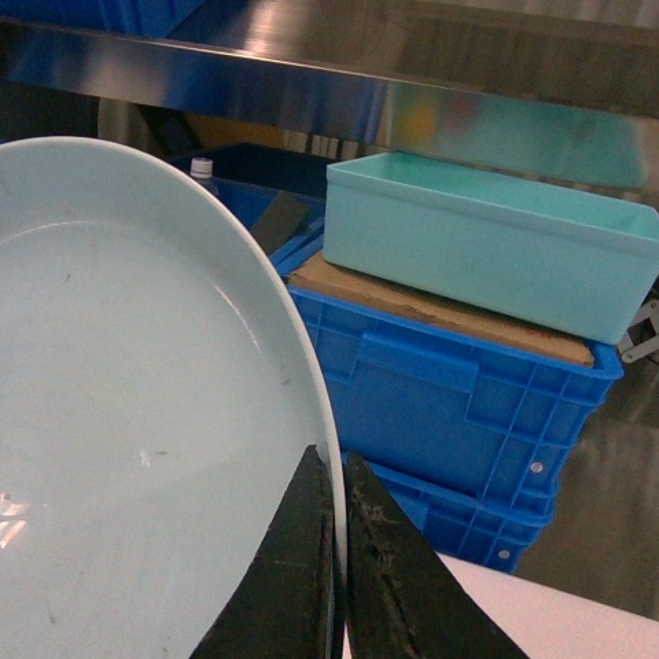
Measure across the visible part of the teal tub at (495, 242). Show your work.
Actual span ≈ 30.3 cm
Edges: (327, 200), (652, 281)
Apparent span = √((652 − 327)² + (281 − 200)²) = 335 px
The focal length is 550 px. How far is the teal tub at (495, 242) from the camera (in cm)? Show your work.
Depth = focal length × actual span / apparent span = 550 × 30.3 / 335 = 49.7 cm
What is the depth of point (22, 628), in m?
0.12
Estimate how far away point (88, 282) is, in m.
0.14
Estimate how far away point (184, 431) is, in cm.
12.0
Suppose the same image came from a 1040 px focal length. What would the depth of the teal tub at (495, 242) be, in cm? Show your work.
Depth = focal length × actual span / apparent span = 1040 × 30.3 / 335 = 94.1 cm
